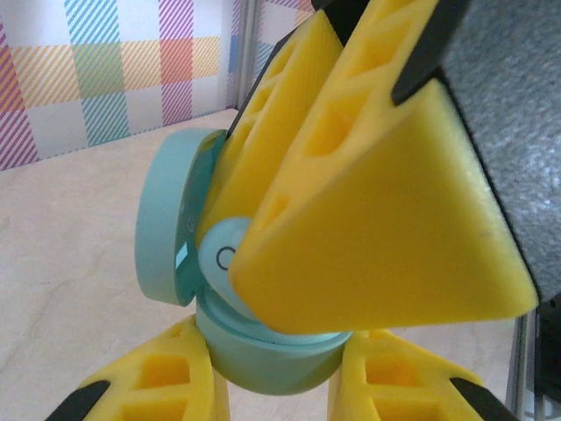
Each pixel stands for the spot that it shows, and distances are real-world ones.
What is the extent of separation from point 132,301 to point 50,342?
81 millimetres

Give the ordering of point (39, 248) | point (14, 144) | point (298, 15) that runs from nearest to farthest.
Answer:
point (39, 248), point (14, 144), point (298, 15)

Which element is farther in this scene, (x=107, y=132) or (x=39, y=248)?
(x=107, y=132)

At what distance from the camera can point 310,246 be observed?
0.044m

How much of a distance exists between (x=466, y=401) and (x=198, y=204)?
6.0 centimetres

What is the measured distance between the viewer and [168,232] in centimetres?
6.1

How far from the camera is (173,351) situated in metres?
0.068

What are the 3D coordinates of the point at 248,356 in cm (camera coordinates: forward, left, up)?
(6.7, 0.5, -2.8)

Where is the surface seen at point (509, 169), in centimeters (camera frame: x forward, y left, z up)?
(3.6, -2.5, 0.4)

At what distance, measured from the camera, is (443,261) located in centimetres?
4.0

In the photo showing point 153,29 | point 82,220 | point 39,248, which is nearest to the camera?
point 39,248

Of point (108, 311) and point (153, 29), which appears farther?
point (153, 29)

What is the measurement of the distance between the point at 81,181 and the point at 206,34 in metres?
0.442

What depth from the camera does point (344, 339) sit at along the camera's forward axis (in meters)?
0.071

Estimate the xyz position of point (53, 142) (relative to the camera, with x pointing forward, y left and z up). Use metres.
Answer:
(0.583, 0.379, 0.118)

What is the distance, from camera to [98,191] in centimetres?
51.6

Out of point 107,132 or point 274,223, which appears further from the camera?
point 107,132

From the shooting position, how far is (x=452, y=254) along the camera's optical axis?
3.9cm

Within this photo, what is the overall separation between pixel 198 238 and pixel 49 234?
44.7 centimetres

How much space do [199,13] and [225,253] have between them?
2.624ft

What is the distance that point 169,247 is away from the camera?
6.2 centimetres

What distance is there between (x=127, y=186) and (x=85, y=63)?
0.229 meters

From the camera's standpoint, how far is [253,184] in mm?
72
